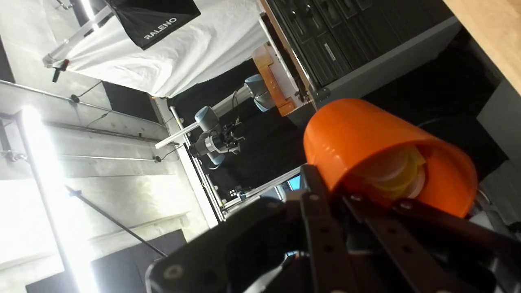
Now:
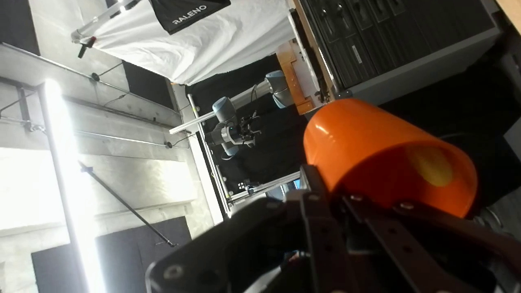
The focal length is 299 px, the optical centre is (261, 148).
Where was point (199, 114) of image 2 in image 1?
[184, 125]
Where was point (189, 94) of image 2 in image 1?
[171, 107]
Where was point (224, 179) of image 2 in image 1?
[215, 187]
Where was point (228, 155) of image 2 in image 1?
[215, 164]
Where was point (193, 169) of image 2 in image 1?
[185, 180]
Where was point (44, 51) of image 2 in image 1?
[19, 78]
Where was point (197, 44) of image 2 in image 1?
[173, 56]
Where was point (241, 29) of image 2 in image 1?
[215, 37]
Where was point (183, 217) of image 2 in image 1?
[179, 230]
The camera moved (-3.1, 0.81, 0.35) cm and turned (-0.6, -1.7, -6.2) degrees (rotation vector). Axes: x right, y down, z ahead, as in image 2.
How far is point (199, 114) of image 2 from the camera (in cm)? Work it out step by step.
Same point in image 1: (184, 125)
Lens distortion: small
Corrected for the turn = (184, 125) rotated by (0.6, 1.7, 6.2) degrees = (196, 114)
Parallax in x = 196 - 199 = -3 px, too small to triangulate
Depth by eye ≈ 289.8 cm
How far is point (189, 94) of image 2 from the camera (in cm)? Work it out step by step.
Same point in image 1: (171, 107)
Lens distortion: small
Corrected for the turn = (171, 107) rotated by (0.6, 1.7, 6.2) degrees = (186, 95)
Parallax in x = 186 - 189 = -3 px, too small to triangulate
Depth by eye ≈ 293.9 cm
